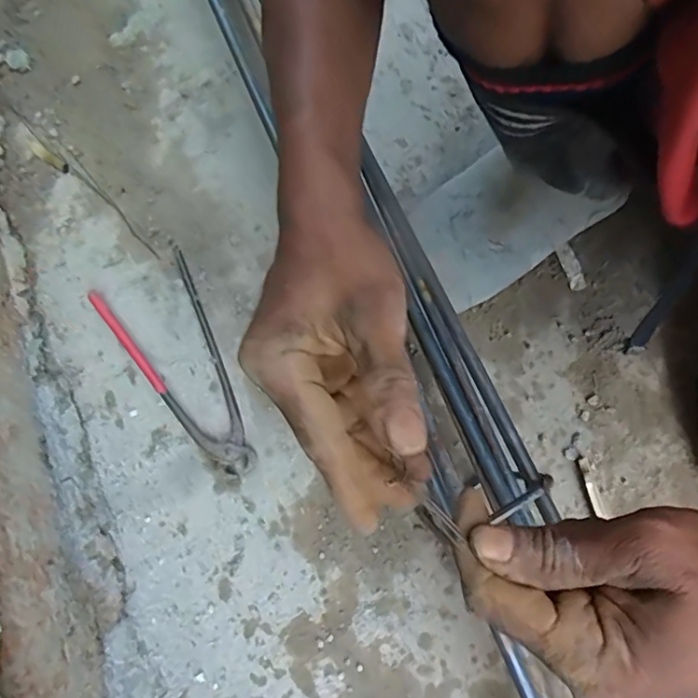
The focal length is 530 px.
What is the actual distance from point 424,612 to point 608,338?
0.277 meters

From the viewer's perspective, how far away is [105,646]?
1.274ft

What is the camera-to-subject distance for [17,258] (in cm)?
48.2

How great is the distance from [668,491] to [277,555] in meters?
0.316

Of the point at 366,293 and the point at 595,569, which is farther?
the point at 366,293

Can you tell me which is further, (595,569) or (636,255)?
(636,255)

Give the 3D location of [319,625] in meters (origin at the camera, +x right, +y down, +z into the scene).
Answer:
(-0.023, 0.215, 0.409)

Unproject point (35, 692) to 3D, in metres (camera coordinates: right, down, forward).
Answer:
(-0.187, 0.206, 0.314)

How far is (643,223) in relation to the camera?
0.452 meters

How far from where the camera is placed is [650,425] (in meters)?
0.435

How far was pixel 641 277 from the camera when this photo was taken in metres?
0.458

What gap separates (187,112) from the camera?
54.4 centimetres

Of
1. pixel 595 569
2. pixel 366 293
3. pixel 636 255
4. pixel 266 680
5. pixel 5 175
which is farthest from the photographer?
pixel 5 175

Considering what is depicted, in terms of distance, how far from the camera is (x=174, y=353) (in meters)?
0.473

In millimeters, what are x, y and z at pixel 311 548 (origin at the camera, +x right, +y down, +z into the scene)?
(-31, 162, 427)

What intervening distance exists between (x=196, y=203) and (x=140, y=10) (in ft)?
0.816

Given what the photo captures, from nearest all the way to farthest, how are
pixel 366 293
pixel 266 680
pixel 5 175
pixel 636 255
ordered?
pixel 366 293 → pixel 266 680 → pixel 636 255 → pixel 5 175

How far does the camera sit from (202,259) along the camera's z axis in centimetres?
49.2

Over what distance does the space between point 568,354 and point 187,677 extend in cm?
40.2

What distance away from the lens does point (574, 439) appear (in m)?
0.447

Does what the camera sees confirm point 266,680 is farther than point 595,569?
Yes

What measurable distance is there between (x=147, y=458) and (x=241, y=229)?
22.5 centimetres

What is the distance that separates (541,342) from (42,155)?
1.675ft
